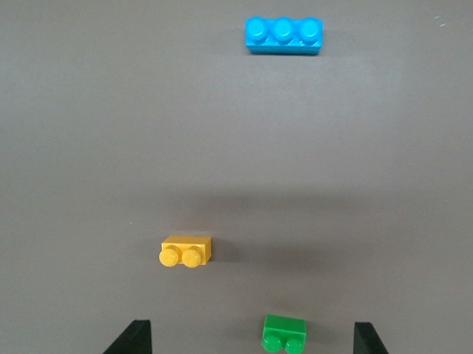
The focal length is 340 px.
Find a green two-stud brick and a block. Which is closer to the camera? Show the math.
Green two-stud brick: at (284, 332), depth ≈ 49.9 cm
Block: at (282, 36), depth ≈ 40.5 cm
Depths: 40.5 < 49.9
Closer: block
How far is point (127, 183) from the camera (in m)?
0.500
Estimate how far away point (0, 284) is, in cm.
54.0
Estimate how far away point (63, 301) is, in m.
0.543
